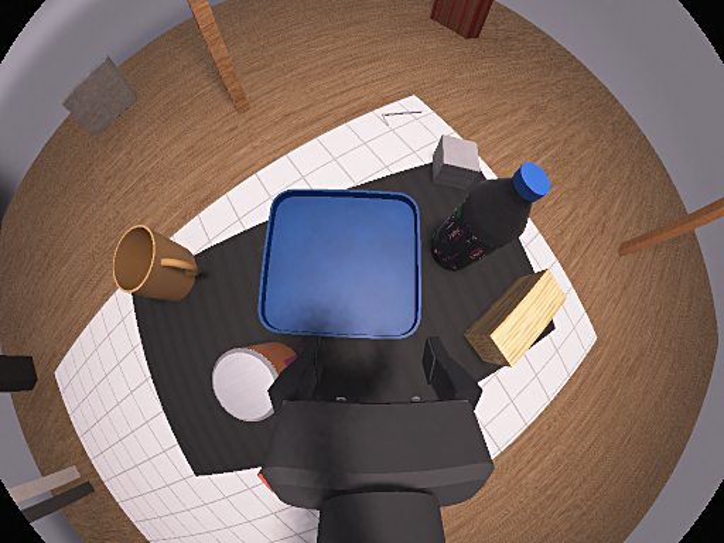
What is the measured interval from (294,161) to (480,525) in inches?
73.40

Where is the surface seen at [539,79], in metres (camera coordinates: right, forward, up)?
(1.677, 1.564, 1.811)

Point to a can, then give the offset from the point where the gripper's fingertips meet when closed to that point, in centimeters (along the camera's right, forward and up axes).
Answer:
(249, 379), offset (-11.2, 4.3, -4.7)

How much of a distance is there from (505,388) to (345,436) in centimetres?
34.1

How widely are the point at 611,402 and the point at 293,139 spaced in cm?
264.0

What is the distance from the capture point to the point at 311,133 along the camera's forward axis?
1283mm

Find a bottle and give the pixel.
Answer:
[488, 218]

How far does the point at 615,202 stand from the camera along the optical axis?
131.6cm

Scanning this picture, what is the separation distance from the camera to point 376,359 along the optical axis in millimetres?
324

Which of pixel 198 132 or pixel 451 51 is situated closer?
pixel 198 132

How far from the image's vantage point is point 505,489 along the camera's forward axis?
912mm

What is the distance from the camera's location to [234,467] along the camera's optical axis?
280 mm

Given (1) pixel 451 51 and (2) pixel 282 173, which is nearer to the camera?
(2) pixel 282 173

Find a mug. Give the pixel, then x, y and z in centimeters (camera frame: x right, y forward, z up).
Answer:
(160, 275), at (-25.2, 25.7, -0.4)

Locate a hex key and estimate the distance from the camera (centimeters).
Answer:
(398, 113), 40.6 centimeters

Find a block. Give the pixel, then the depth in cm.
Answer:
(516, 318), 26.5 cm

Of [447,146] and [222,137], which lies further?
[222,137]

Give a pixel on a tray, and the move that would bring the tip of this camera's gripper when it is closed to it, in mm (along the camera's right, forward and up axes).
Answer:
[342,265], offset (-33, 177, 61)

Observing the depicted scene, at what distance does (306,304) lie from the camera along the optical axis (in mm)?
333

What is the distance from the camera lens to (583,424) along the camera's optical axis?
984 millimetres

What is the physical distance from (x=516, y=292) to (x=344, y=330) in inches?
9.37

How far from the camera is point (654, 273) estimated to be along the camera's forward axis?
1215mm

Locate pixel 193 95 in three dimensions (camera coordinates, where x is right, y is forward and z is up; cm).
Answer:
(-129.9, 137.0, 135.3)
